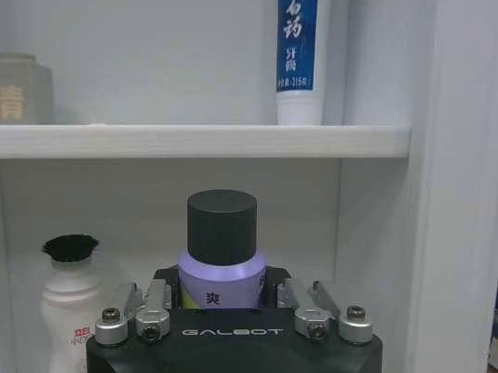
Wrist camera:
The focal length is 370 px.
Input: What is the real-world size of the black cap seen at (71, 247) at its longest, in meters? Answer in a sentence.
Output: Along its longest axis, the black cap seen at (71, 247) measures 0.035 m.
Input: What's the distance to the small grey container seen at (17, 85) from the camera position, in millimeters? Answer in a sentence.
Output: The small grey container seen at (17, 85) has a depth from the camera of 220 mm.
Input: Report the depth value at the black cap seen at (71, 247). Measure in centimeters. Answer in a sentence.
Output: Relative to the camera, the black cap seen at (71, 247) sits at a depth of 25.2 cm.
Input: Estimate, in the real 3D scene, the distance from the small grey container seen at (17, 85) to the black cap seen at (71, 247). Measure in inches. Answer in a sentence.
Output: A string stretched from the small grey container seen at (17, 85) to the black cap seen at (71, 247) would measure 4.4 in.
